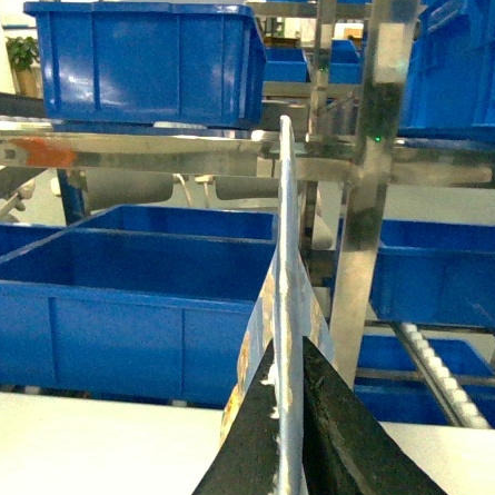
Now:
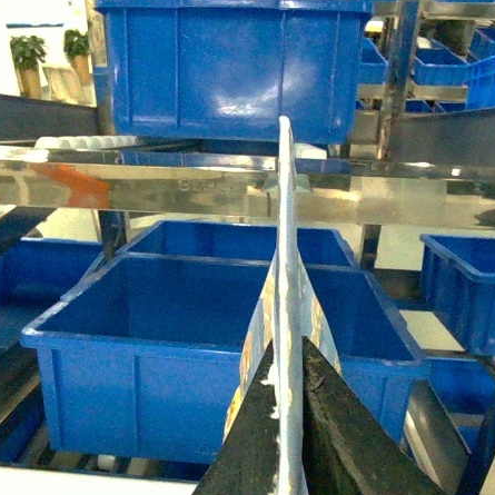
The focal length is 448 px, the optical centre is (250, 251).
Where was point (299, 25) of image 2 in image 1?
[192, 26]
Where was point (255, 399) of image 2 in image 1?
on the gripper
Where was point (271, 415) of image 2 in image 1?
on the gripper
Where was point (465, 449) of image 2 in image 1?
hidden
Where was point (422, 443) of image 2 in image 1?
hidden
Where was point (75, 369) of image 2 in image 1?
[0, 309]
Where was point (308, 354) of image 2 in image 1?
on the gripper
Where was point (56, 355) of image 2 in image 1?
out of view
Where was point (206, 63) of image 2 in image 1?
[118, 59]
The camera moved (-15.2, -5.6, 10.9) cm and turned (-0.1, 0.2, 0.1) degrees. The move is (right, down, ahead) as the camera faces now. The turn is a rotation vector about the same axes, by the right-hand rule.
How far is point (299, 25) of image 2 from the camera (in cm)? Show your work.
Same point in image 1: (192, 26)
Lens distortion: small
Without the rotation = (192, 26) rotated by (0.1, -0.2, -0.1) degrees = (190, 25)
Disparity in x = 190 - 299 = -109 px
Pixels from centre = 190 - 250 = -60 px
Depth = (focal length * move right - pixels from centre * move ahead) / disparity = (448 * (-15.2) - (-60) * 10.9) / (-109) = (-6809.6 - (-654)) / (-109) = -6155.6 / (-109) = 56.5 cm
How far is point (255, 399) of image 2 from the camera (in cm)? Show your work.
Same point in image 1: it moves with the camera, so can't triangulate
Depth: about 7.5 cm
